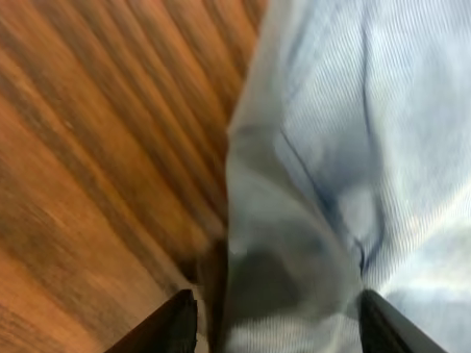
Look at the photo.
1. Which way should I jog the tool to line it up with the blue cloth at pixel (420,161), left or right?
right
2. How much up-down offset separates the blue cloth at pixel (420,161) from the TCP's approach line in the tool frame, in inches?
up: 1.4
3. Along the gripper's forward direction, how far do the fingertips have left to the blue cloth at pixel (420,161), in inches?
0.9
